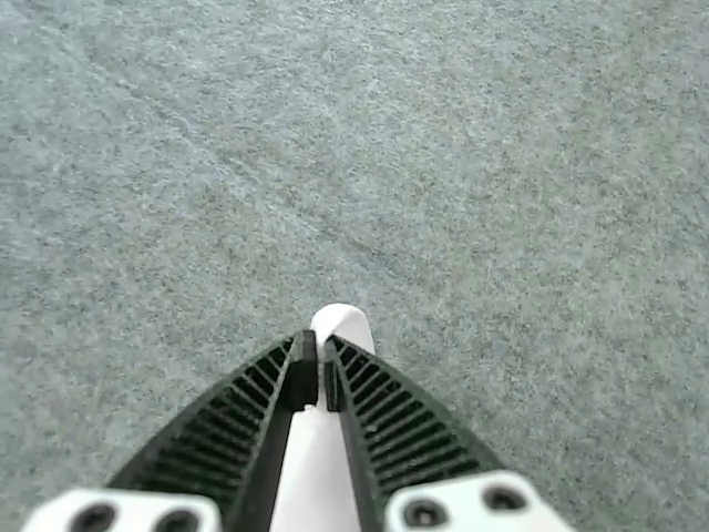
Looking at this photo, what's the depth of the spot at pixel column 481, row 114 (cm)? 25.9
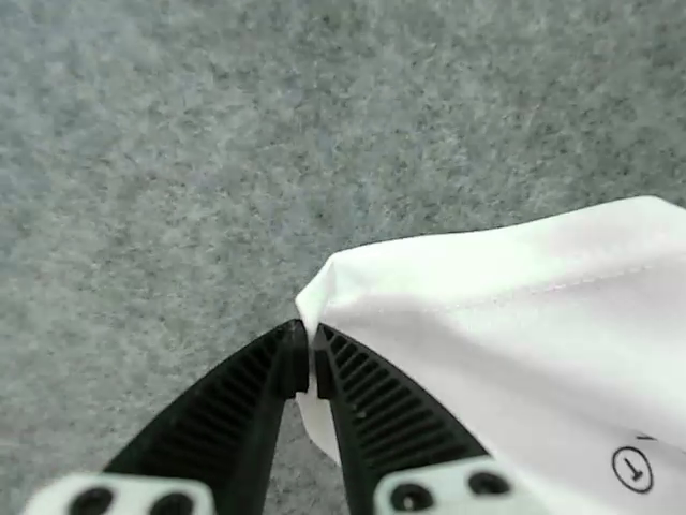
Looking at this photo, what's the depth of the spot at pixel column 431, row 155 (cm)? 11.8
